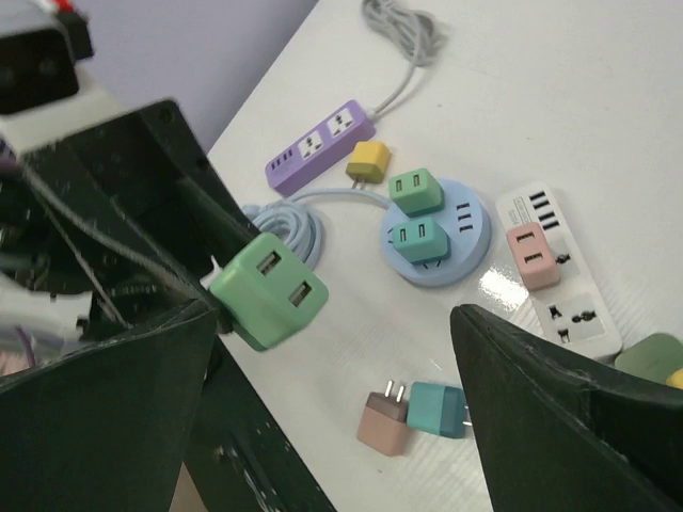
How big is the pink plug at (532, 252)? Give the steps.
Real size ≈ 5.1 cm
Edges: (522, 225), (545, 287)
Size in the image = √((545 - 522)² + (287 - 225)²) = 66 px
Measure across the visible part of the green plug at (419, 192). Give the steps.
Real size ≈ 4.6 cm
Edges: (393, 201), (440, 186)
Size in the image = √((440 - 393)² + (201 - 186)²) = 49 px
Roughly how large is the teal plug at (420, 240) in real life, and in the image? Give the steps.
Real size ≈ 5.0 cm
Edges: (394, 247), (447, 235)
Size in the image = √((447 - 394)² + (247 - 235)²) = 54 px
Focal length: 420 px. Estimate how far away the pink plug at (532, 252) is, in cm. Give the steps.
Depth = focal length × real size / size in the image = 420 × 5.1 / 66 = 32.5 cm
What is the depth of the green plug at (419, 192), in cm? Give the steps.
Depth = focal length × real size / size in the image = 420 × 4.6 / 49 = 39.4 cm
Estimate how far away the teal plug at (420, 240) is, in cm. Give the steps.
Depth = focal length × real size / size in the image = 420 × 5.0 / 54 = 38.9 cm
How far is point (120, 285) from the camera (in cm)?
21.4
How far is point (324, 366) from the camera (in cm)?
45.8
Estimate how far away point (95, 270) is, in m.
0.207
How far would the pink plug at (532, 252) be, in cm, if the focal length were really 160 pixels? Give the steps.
Depth = focal length × real size / size in the image = 160 × 5.1 / 66 = 12.4 cm
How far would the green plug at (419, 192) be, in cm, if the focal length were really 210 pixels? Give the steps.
Depth = focal length × real size / size in the image = 210 × 4.6 / 49 = 19.7 cm
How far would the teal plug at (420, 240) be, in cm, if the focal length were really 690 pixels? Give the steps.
Depth = focal length × real size / size in the image = 690 × 5.0 / 54 = 63.9 cm
